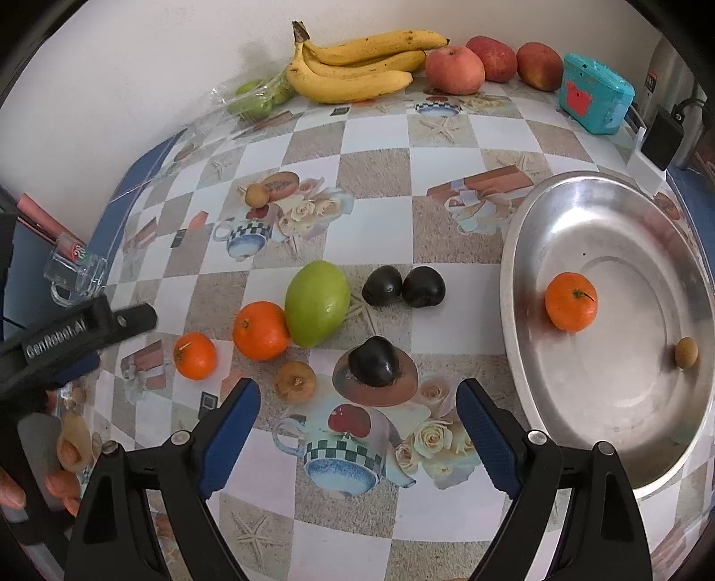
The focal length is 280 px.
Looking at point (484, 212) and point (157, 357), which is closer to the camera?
point (484, 212)

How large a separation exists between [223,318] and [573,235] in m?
0.288

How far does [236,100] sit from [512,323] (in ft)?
1.317

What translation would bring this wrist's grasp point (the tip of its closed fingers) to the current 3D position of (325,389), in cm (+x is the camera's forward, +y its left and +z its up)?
(3.9, 2.1, -1.6)

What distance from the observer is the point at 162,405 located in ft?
0.643

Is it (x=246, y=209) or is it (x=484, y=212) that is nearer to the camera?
(x=484, y=212)

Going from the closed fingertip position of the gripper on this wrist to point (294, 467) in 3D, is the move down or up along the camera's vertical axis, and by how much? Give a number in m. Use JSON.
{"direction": "down", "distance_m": 0.068}

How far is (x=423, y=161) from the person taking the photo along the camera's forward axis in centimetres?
21.0

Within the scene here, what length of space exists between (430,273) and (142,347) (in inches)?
11.41

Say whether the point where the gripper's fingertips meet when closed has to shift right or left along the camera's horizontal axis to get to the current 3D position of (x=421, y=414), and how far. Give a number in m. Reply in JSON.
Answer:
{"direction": "right", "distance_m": 0.037}

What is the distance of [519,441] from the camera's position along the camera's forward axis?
6.5 centimetres

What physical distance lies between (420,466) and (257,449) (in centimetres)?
11.0

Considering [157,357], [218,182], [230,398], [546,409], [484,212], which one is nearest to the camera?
[230,398]

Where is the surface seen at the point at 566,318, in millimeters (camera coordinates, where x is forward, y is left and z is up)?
(125, -122, -7)

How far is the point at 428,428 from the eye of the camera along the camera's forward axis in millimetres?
145

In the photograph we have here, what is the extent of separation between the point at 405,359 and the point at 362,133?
0.734 ft

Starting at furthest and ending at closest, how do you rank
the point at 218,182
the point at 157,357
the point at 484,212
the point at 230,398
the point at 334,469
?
the point at 218,182 > the point at 157,357 > the point at 484,212 > the point at 334,469 > the point at 230,398

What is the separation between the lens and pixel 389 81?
23.7 centimetres

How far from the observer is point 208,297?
0.221m

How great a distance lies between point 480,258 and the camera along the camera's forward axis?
17.2cm

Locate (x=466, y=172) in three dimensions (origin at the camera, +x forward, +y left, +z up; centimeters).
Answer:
(19.7, -9.2, 11.3)

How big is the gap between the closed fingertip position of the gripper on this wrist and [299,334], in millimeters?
51

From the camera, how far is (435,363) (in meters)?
0.158

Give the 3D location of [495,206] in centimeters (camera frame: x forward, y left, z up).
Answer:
(18.1, -10.7, 7.8)

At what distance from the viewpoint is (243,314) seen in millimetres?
165

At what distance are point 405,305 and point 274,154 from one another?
22.9 cm

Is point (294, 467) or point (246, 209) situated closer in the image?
point (294, 467)
